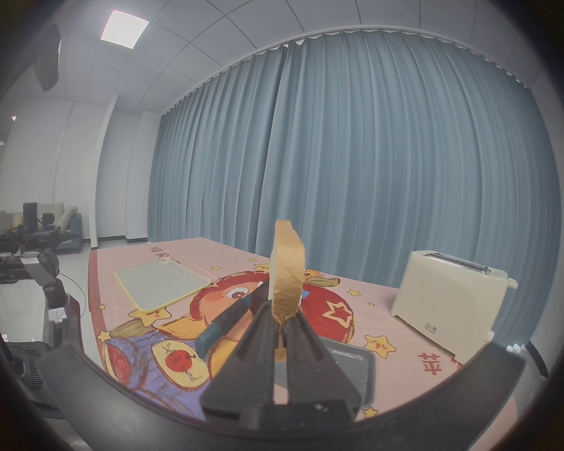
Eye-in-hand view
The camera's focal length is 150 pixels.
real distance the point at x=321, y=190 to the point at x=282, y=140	53.1 centimetres
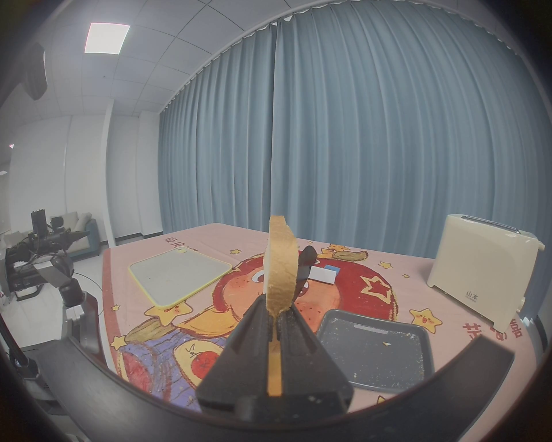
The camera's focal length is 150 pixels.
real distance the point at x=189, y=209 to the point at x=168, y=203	95.3 centimetres
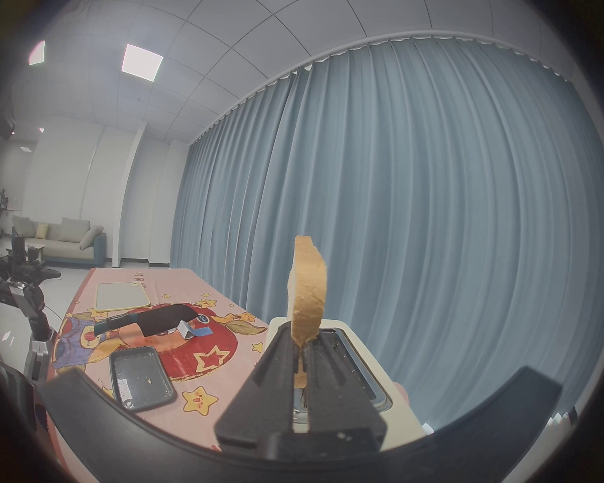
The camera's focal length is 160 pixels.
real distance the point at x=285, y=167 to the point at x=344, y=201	60.4 centimetres
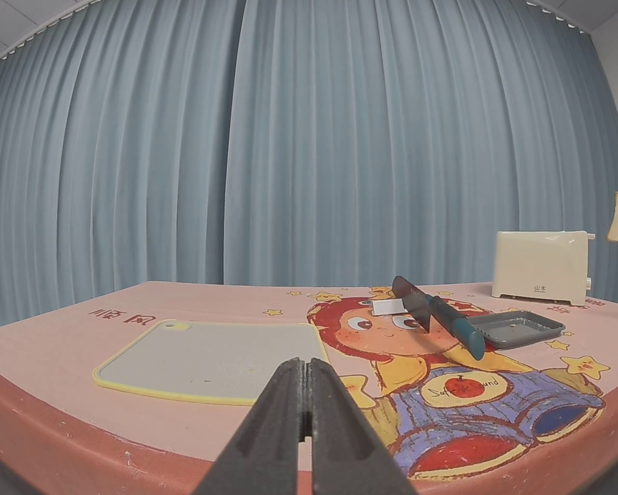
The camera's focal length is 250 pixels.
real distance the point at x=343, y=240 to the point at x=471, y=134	92.7 centimetres
